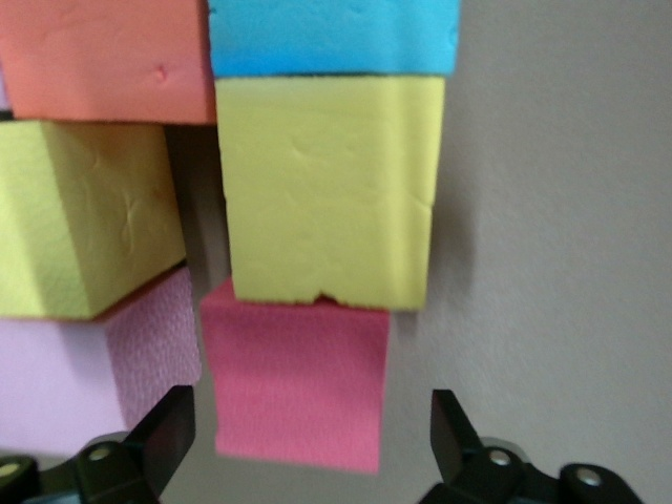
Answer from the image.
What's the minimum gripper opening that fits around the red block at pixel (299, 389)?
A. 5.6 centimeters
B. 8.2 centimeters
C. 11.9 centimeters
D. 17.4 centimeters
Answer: A.
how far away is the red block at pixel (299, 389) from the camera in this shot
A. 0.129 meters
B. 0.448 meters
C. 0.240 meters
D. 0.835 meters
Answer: A.
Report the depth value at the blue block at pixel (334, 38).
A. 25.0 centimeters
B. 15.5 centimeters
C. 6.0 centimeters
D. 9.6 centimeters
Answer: D.
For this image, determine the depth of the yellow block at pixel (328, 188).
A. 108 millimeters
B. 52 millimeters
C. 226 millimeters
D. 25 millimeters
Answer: A.
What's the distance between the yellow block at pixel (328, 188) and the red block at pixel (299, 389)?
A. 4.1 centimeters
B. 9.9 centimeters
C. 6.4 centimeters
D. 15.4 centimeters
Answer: C.
